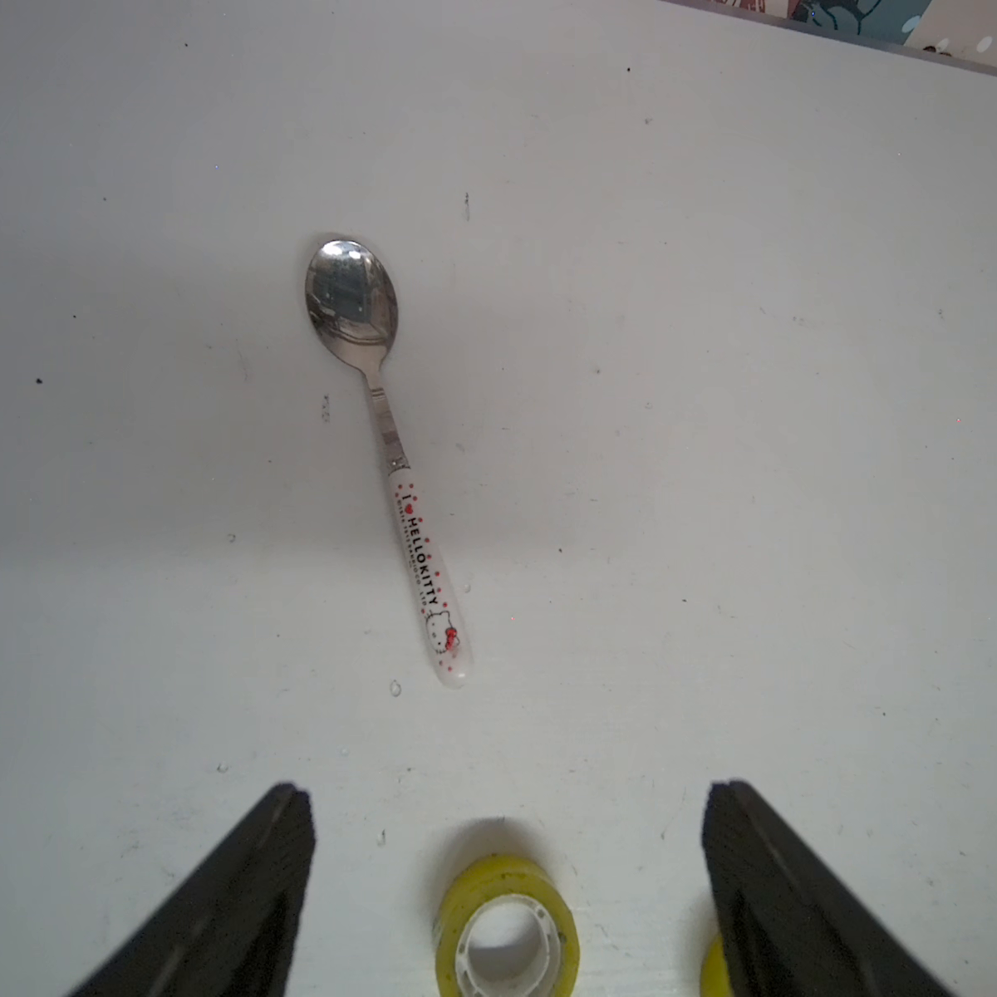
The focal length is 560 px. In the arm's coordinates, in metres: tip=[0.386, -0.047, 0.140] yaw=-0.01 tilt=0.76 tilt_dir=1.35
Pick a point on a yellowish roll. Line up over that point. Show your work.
Yellowish roll: at (497, 881)
Spot straight below the gripper: (446, 720)
Offset right in the picture ≈ 0.017 m
Offset up in the picture ≈ -0.048 m
Picture right, in the arm's axes = (cos(yaw), sin(yaw)) = (cos(-0.01), sin(-0.01)) = (1.000, -0.010)
Picture up, in the arm's axes = (-sin(yaw), cos(yaw)) = (0.010, 1.000)
Move = offset right * picture right + offset up * picture up = 0.017 * (1.000, -0.010) + (-0.048) * (0.010, 1.000) = (0.017, -0.048) m
Goal = tip + move = (0.386, -0.047) + (0.017, -0.048) = (0.403, -0.095) m
Length of the move = sqrt(0.017^2 + (-0.048)^2) = 0.051 m
Already lined up (within 0.02 m)? 0.051 >= 0.02, so no
